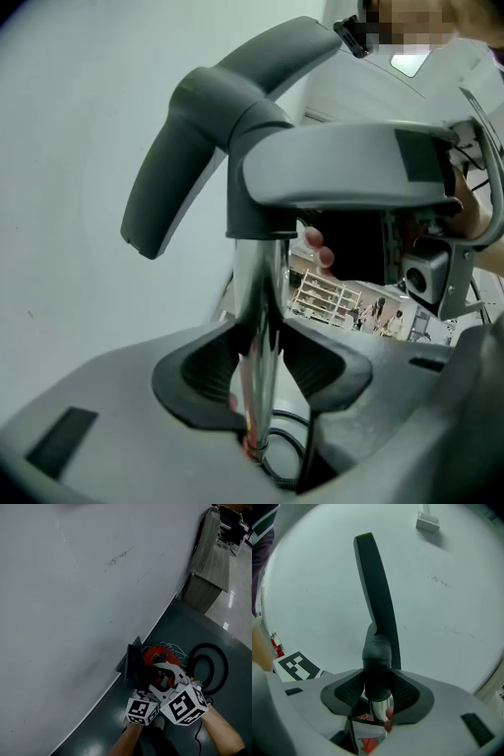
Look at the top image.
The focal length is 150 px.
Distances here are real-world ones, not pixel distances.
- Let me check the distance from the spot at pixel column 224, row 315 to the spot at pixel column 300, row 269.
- Approx. 526.5 cm
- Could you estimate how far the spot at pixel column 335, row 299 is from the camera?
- Approx. 558.0 cm
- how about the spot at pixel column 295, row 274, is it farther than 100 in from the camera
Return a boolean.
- True
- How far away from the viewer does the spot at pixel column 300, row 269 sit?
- Approx. 591.2 cm
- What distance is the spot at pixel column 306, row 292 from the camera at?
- Approx. 575.2 cm
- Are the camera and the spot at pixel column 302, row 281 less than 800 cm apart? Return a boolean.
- True
